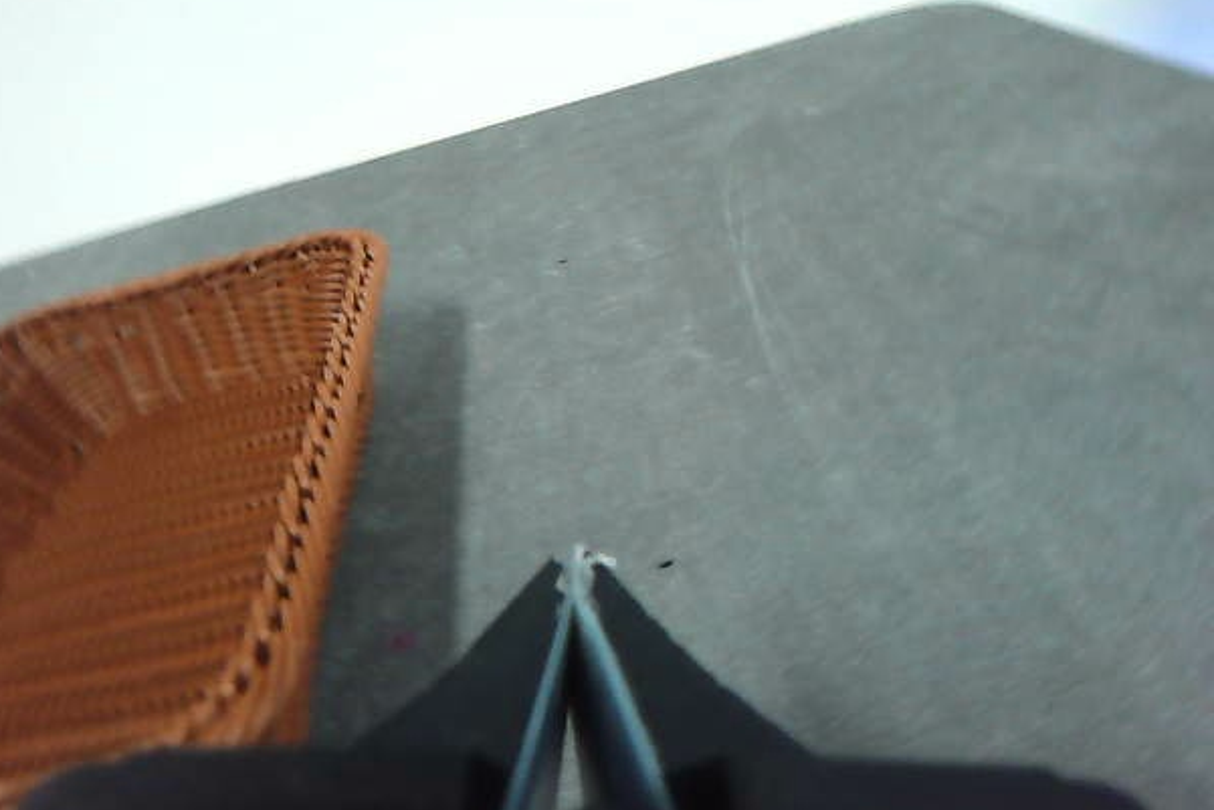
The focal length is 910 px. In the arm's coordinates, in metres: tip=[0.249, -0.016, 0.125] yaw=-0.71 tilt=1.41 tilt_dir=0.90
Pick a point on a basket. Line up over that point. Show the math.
Basket: pixel (126, 469)
Where the gripper would land: below the image
Offset right in the image ≈ -0.224 m
Offset up in the image ≈ 0.223 m
Image right, in the arm's axes = (cos(yaw), sin(yaw)) = (cos(-0.71), sin(-0.71)) = (0.758, -0.652)
Image up, in the arm's axes = (-sin(yaw), cos(yaw)) = (0.652, 0.758)
Move = offset right * image right + offset up * image up = -0.224 * (0.758, -0.652) + 0.223 * (0.652, 0.758) = (-0.024, 0.315) m
New position = tip + move = (0.249, -0.016) + (-0.024, 0.315) = (0.225, 0.299) m
Length of the move = sqrt((-0.024)^2 + 0.315^2) = 0.316 m
Already lined up (within 0.02 m)? 0.316 >= 0.02, so no
